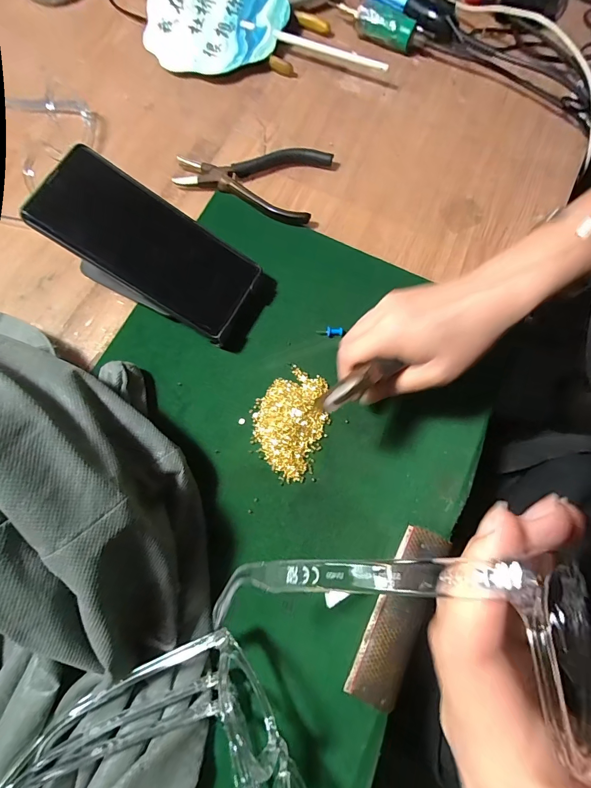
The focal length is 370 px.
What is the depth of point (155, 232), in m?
0.28
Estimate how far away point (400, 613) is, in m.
0.26
